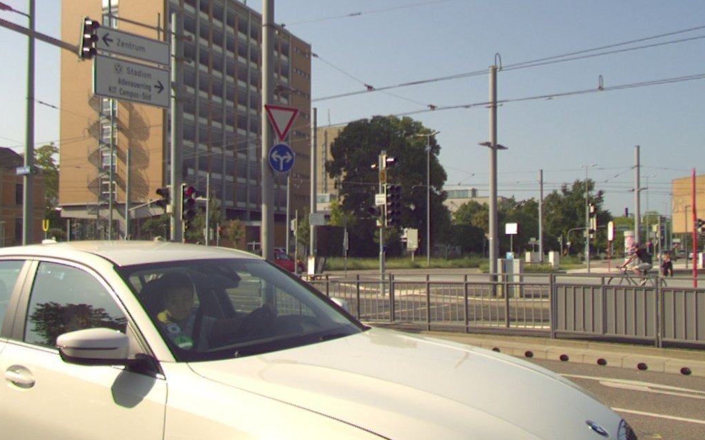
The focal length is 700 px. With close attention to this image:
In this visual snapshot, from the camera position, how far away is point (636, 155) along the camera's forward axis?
134 ft

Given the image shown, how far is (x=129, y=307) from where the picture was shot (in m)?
4.77

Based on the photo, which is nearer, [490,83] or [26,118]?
[26,118]

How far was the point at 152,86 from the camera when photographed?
50.7 feet

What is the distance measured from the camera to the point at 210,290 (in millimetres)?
4341

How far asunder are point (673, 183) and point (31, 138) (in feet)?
191

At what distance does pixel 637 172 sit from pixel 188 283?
4013 cm

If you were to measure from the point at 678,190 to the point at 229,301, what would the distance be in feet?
218

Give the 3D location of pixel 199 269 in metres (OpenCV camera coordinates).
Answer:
(-1.00, 0.31, 4.44)

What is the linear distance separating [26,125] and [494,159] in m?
14.6

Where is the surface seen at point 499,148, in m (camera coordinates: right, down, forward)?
(4.69, -2.26, 23.15)

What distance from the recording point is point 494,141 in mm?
22883

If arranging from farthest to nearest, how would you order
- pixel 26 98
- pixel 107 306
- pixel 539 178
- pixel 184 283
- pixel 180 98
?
pixel 539 178 → pixel 26 98 → pixel 180 98 → pixel 107 306 → pixel 184 283

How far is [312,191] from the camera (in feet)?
102

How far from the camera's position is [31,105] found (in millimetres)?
20317

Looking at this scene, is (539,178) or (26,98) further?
(539,178)

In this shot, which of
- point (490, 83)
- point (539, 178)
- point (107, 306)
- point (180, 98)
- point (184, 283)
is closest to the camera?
point (184, 283)

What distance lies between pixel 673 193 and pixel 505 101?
51.7 m

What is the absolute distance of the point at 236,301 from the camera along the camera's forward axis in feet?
14.1

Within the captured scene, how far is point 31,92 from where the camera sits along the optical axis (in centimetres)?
2036

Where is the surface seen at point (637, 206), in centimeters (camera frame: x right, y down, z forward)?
(1576, -72, 4067)

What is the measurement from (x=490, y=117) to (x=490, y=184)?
211 cm

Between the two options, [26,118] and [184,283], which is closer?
[184,283]
